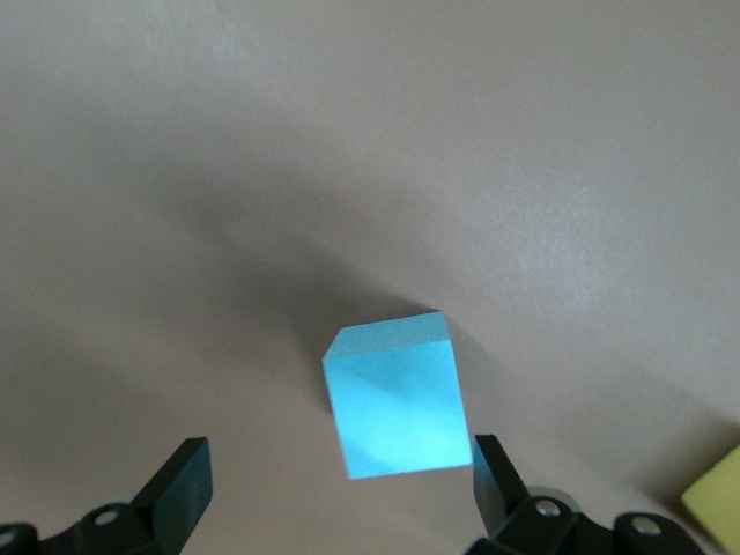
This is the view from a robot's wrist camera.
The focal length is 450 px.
(1) Can you tell how much farther the camera is from the surface at (x=72, y=480) than from the surface at (x=692, y=342)? In inches, please.
Solution: by 1.8 inches
(2) Depth estimate for the surface at (x=493, y=363), please. In inches, please.
Solution: Looks like 10.1 inches.
(3) Guess how far the surface at (x=599, y=291) is from the lens. In inches, please.
Solution: Approximately 9.7 inches.
(4) What depth does the camera see the surface at (x=186, y=68) at? In inches, please.
Solution: Around 9.7 inches.
(5) If you stretched a string from the surface at (x=189, y=59) straight to the surface at (x=186, y=68), how long would it be? In inches, please.
Solution: approx 0.2 inches
(6) Camera-to-surface at (x=189, y=59) range? In inches, please.
Solution: Depth: 9.7 inches.
(7) More than 5 inches between the camera and the surface at (x=251, y=76)? True or false?
Solution: True
(8) how far is the surface at (x=599, y=291) from the surface at (x=692, y=342) in real life
In inches, please.
Solution: Around 2.3 inches.
